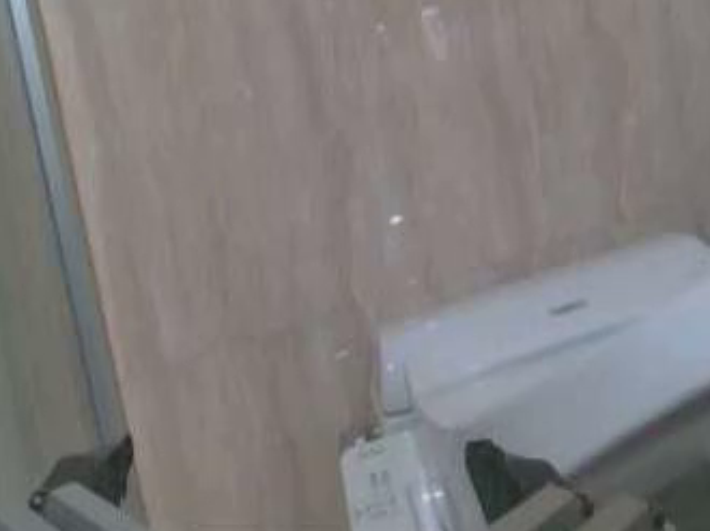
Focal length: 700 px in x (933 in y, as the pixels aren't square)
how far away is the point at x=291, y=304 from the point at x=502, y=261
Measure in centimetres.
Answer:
approx 30.5 cm
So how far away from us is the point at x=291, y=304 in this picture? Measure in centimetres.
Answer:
Roughly 100.6 cm.
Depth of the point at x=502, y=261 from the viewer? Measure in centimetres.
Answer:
About 103.0 cm.
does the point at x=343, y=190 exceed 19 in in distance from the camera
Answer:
yes
